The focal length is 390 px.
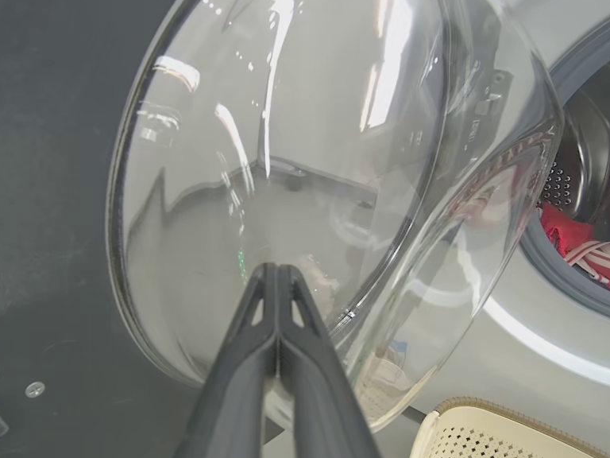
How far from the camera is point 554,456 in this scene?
0.481 metres

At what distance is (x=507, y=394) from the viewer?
517mm

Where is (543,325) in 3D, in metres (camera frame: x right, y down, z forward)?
(0.275, 0.112, 0.472)

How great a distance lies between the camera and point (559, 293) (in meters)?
0.451

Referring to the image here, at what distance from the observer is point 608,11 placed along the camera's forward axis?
32.5 cm

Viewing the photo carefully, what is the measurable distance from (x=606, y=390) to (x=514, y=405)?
10.5 cm

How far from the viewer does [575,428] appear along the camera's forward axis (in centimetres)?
48.7

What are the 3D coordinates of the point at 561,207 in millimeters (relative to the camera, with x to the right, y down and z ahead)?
(283, -23, 446)

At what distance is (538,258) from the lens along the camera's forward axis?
441mm

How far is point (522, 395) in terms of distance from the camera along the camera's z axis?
1.659ft

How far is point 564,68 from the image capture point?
0.356 m

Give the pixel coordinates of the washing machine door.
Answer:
[291, 132]

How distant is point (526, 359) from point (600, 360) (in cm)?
7.3

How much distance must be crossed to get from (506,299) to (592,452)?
0.190 metres
